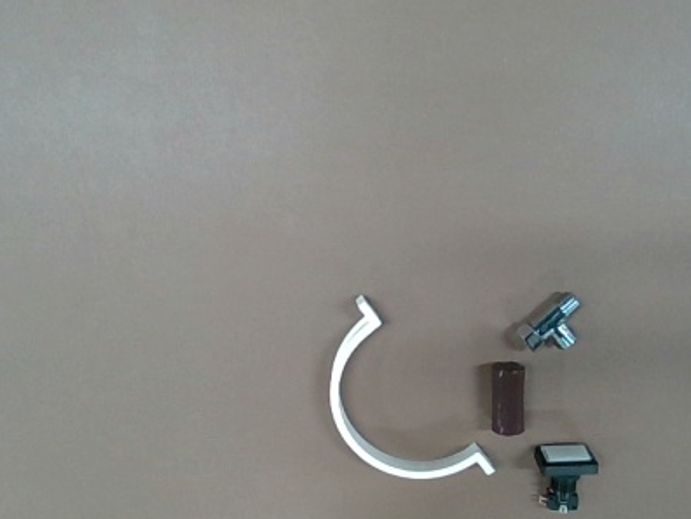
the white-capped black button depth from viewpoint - 59 centimetres
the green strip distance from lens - no green strip in view
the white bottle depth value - white bottle not found
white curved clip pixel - [360, 441]
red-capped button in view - false
